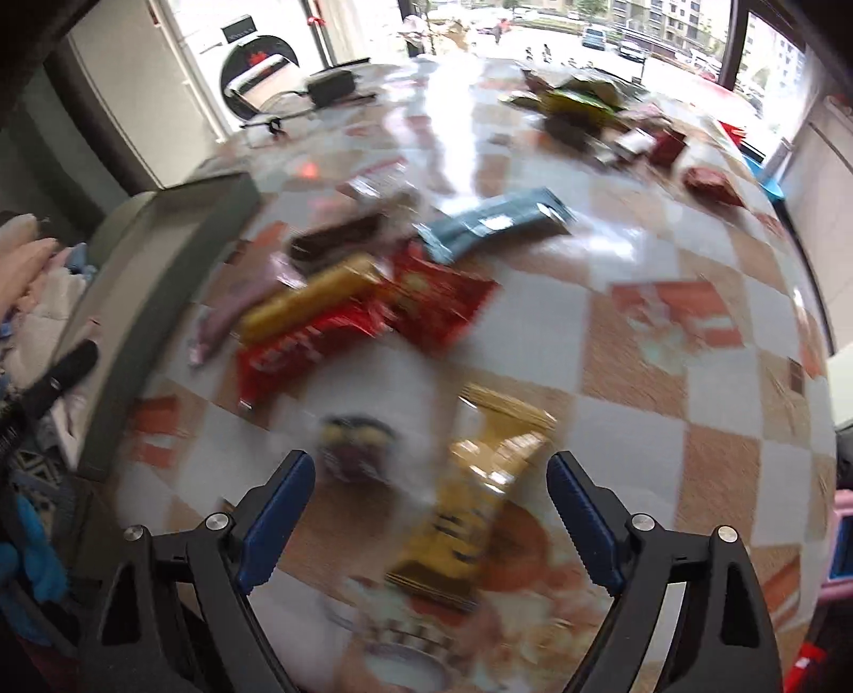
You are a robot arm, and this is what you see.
Is the dark snack narrow enough for the jaws at an opening of 2 cm? Reply YES or NO.
NO.
The blue bar at column 496, row 222 is the target. Which way does the dark snack have to move in the image to reach it, right or left?
Right.
Judging by the image, which way, down or up, should the red bar at column 299, row 352 go to reach the dark bar at column 336, row 238?
Up.
The blue bar at column 496, row 222 is fixed in place; which horizontal direction should the red bar at column 299, row 352 be shifted to reach it?
Right.
how far and which way, in camera directions (left/right, up/down, forward/back), is the gold snack packet at column 480, row 491 from the dark snack at column 355, row 445? Round it.
Right by 5 cm, then down by 2 cm, then back by 1 cm.
To place the yellow bar at column 310, row 304 at the gold snack packet at column 480, row 491, which direction across the image would it travel, left or right?
Right.
right or left: where does the gold snack packet at column 480, row 491 have to go to get to the dark bar at column 336, row 238?
Left.
Hey, can you tell me whether the gold snack packet at column 480, row 491 is closer to the camera or farther from it than the dark bar at column 336, row 238?
Closer.
